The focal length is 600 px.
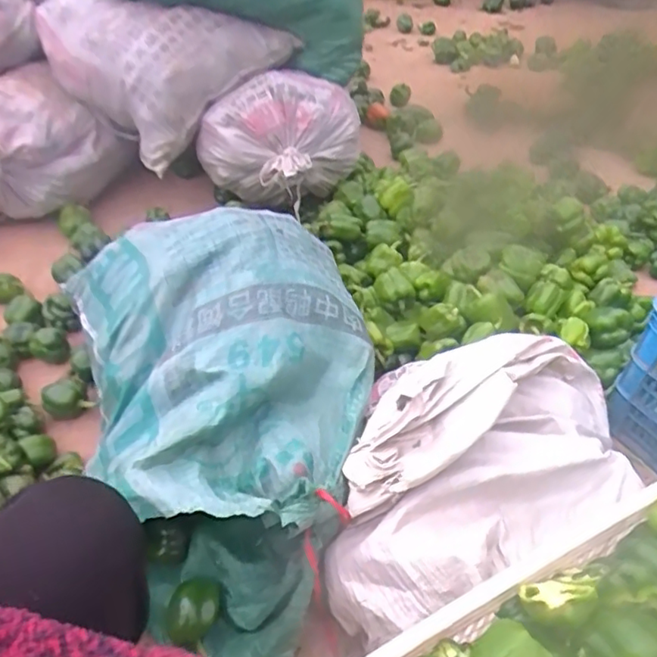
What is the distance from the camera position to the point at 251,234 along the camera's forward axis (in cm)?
97.7

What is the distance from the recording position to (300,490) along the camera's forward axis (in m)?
0.736

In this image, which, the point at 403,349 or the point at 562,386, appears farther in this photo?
the point at 403,349

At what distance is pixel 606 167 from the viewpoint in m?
1.717

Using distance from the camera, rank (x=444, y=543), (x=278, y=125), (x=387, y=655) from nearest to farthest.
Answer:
(x=387, y=655), (x=444, y=543), (x=278, y=125)

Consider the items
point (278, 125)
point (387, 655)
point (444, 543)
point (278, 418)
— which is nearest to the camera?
point (387, 655)

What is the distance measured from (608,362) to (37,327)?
3.585 feet

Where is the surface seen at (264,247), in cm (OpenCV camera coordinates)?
(-10.3, -13.0, 96.6)

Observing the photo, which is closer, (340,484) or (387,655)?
(387,655)

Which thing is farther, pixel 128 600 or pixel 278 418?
pixel 278 418

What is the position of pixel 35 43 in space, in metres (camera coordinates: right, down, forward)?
(-0.747, -0.726, 1.521)

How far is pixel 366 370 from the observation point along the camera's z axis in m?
0.910

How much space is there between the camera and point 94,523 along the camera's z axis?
0.469 metres

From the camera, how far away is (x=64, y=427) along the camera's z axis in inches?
42.37

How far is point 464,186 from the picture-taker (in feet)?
4.695

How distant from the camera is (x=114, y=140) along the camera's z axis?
1.433m

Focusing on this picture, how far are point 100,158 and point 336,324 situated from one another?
91.0cm

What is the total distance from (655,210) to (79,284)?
133.6cm

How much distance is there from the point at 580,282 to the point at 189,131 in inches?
36.44

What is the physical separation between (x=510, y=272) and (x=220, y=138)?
0.692 metres

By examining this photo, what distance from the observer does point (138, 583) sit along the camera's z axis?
487 mm

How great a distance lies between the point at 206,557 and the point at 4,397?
49.4 cm

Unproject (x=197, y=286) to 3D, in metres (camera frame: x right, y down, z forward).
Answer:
(-0.203, -0.065, 0.929)
